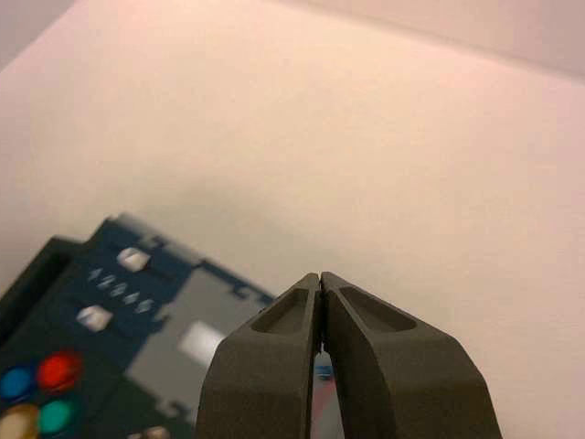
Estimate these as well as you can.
In three-dimensional space, how far apart are the spot at [291, 60] and the spot at [378, 328], in millimetres?
=> Roughly 521 millimetres
I need to know which of the spot at [401, 229] and the spot at [474, 412] is farther from the camera.
=> The spot at [401, 229]
depth from camera for the spot at [547, 133]
Report lengths in millimetres.
=> Roughly 439 millimetres
Please tell me the depth of the spot at [347, 22] as seen from the camera. Report lengths in millimetres.
=> Roughly 565 millimetres
The spot at [291, 60] and the spot at [547, 22]: which one is nearer to the camera?
=> The spot at [547, 22]
